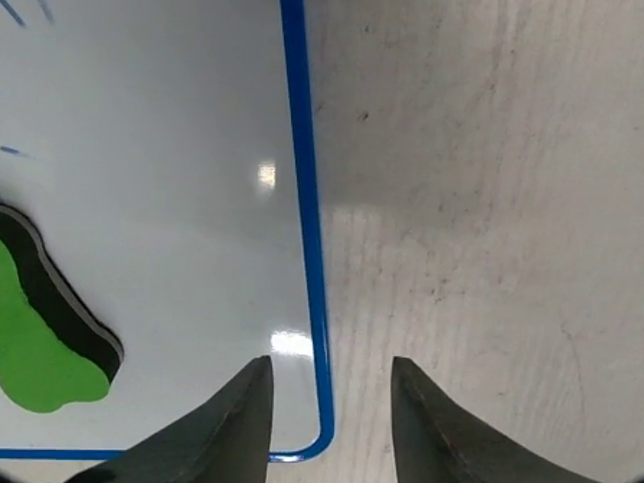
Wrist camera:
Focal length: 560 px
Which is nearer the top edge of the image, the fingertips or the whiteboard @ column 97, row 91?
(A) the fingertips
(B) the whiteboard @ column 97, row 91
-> B
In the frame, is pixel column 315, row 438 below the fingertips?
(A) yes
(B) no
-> A
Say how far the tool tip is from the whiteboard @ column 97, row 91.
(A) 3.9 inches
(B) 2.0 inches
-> A
